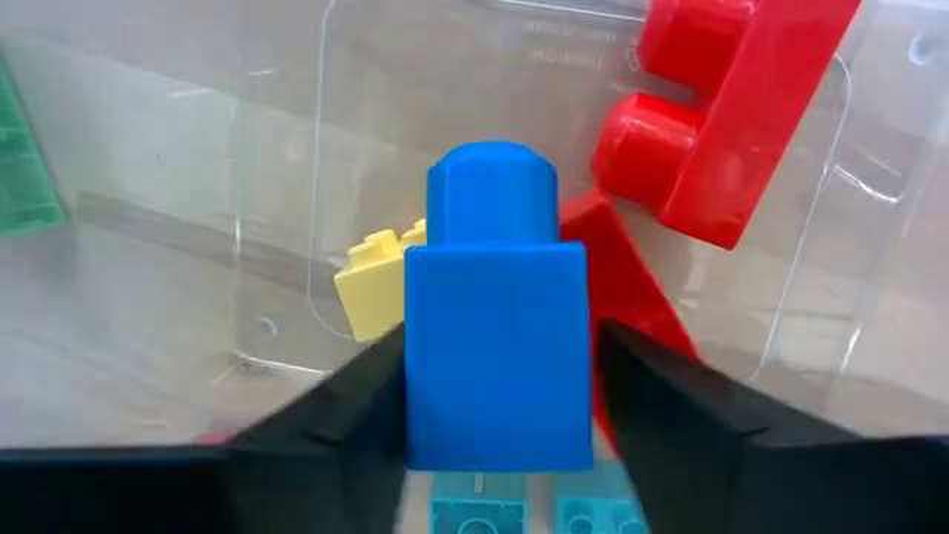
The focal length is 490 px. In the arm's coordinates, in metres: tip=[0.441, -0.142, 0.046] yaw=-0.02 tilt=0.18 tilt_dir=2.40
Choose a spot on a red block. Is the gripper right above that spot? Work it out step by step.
Red block: pixel (687, 157)
Where the gripper would land: (519, 349)
Offset right in the image ≈ 0.038 m
Offset up in the image ≈ 0.042 m
Image right, in the arm's axes = (cos(yaw), sin(yaw)) = (cos(-0.02), sin(-0.02)) = (1.000, -0.020)
Image up, in the arm's axes = (-sin(yaw), cos(yaw)) = (0.020, 1.000)
Move = offset right × image right + offset up × image up = 0.038 × (1.000, -0.020) + 0.042 × (0.020, 1.000) = (0.039, 0.041) m
Target = tip + move = (0.441, -0.142) + (0.039, 0.041) = (0.480, -0.101) m
Length of the move = √(0.039² + 0.041²) = 0.057 m
Lined up (within 0.02 m)? 0.057 ≥ 0.02, so no
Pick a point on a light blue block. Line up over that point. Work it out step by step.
Light blue block: pixel (479, 505)
Where the gripper would land: (519, 349)
Offset right in the image ≈ -0.013 m
Offset up in the image ≈ -0.069 m
Image right, in the arm's axes = (cos(yaw), sin(yaw)) = (cos(-0.02), sin(-0.02)) = (1.000, -0.020)
Image up, in the arm's axes = (-sin(yaw), cos(yaw)) = (0.020, 1.000)
Move = offset right × image right + offset up × image up = -0.013 × (1.000, -0.020) + (-0.069) × (0.020, 1.000) = (-0.014, -0.069) m
Target = tip + move = (0.441, -0.142) + (-0.014, -0.069) = (0.427, -0.211) m
Length of the move = √((-0.014)² + (-0.069)²) = 0.070 m
Lined up before the move (within 0.02 m)? 0.070 ≥ 0.02, so no
